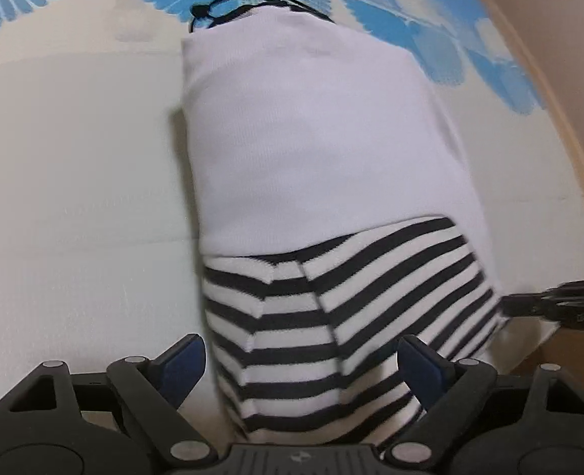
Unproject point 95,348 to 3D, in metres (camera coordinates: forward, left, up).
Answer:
(0.167, 0.101, -0.056)

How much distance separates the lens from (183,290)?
0.200 m

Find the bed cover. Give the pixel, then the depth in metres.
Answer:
(36, 195), 0.177 metres

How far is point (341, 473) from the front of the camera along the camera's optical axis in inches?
2.10

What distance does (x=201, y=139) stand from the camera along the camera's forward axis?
0.184 meters

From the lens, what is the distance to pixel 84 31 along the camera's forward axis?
22.9 centimetres

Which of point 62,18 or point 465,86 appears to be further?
point 465,86

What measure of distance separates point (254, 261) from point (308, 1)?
14.50 inches

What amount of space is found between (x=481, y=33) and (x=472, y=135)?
0.448 metres

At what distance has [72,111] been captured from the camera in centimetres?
20.4

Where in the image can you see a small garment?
(314, 140)

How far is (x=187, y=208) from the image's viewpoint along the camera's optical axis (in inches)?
8.70

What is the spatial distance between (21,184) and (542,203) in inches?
25.87

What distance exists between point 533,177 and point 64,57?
649 mm

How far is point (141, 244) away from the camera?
19.8cm

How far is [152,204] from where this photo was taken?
0.211 metres

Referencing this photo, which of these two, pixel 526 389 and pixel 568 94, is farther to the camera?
pixel 568 94

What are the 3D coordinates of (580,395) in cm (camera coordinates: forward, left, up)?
(6.5, -7.0, -3.8)

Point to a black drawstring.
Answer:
[259, 0]

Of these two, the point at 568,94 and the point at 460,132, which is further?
the point at 568,94
